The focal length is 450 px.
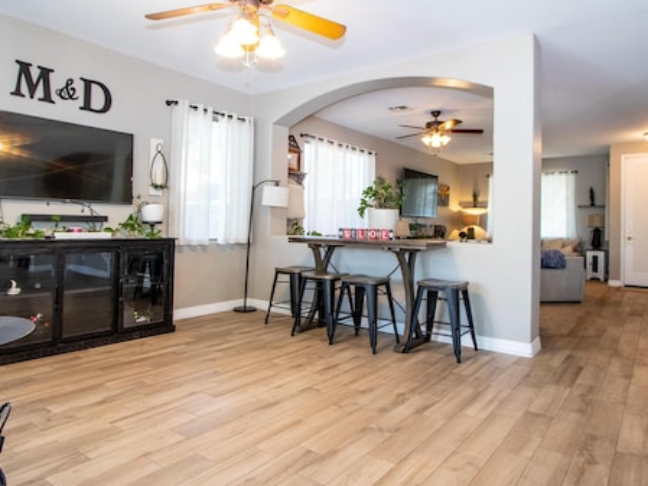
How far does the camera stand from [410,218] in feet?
28.9

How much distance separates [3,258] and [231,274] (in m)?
2.50

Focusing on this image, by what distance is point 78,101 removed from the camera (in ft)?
13.4

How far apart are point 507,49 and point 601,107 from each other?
2.82m

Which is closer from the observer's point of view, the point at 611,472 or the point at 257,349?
the point at 611,472

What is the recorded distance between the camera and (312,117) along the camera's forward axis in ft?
21.5

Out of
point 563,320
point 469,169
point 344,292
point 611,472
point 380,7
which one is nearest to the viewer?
point 611,472

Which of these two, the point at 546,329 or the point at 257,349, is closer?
the point at 257,349

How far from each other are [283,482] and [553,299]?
18.6ft

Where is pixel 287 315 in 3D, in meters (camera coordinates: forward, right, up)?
(5.21, -0.42, -0.84)

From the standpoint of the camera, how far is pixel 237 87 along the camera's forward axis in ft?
17.6

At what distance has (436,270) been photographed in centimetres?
416

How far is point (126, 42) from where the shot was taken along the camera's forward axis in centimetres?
418

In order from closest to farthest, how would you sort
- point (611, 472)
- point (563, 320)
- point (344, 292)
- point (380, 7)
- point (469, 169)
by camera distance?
1. point (611, 472)
2. point (380, 7)
3. point (344, 292)
4. point (563, 320)
5. point (469, 169)

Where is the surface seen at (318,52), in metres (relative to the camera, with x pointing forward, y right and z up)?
(4.25, -0.05, 1.79)

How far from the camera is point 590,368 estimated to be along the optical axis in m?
3.32

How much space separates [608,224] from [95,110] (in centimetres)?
871

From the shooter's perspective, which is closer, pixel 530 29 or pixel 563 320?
pixel 530 29

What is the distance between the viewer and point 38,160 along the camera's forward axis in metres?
3.79

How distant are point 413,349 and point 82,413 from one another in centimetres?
247

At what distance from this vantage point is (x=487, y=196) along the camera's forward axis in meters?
10.4

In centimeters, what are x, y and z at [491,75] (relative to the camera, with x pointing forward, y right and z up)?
(388, 145, 144)

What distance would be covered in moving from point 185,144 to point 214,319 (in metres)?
1.91
